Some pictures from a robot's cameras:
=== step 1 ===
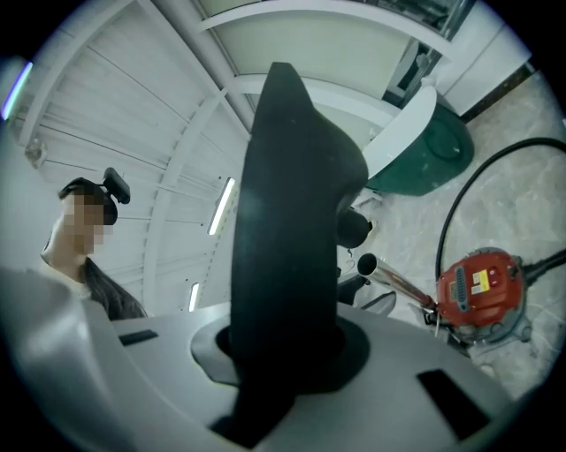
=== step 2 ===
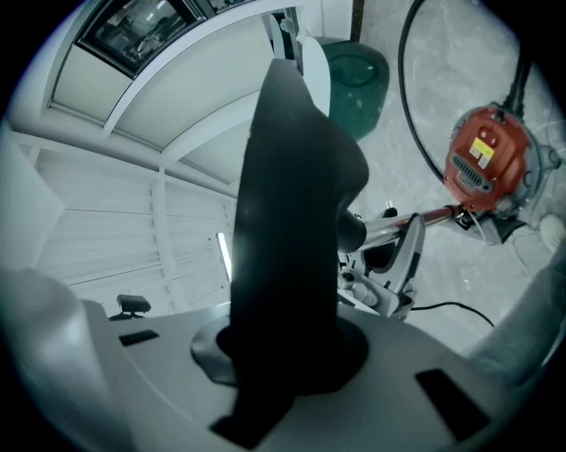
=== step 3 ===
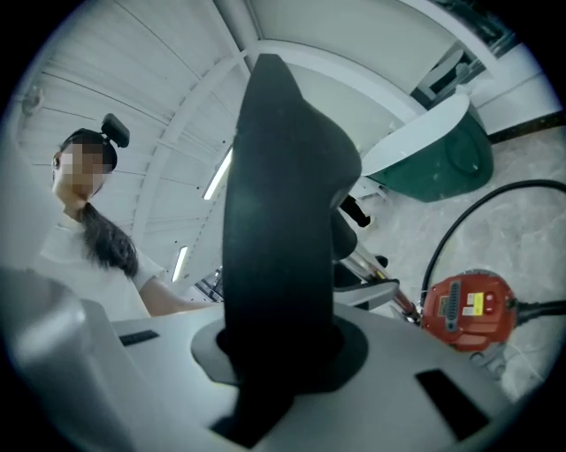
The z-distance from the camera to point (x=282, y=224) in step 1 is 0.074 m.
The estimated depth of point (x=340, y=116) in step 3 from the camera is 1.497 m.
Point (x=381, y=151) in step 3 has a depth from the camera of 1.204 m.
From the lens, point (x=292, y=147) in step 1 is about 0.075 m away.
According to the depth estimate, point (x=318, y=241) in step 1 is 0.074 m from the camera.
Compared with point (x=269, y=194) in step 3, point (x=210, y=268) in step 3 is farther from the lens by 5.401 m.
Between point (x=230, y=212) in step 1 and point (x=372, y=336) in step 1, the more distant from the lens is point (x=230, y=212) in step 1.
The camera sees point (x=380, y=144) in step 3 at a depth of 1.221 m.
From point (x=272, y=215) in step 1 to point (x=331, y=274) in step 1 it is 0.048 m.
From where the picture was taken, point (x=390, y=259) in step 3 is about 1.008 m away.
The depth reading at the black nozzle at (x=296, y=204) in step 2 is 0.074 m.
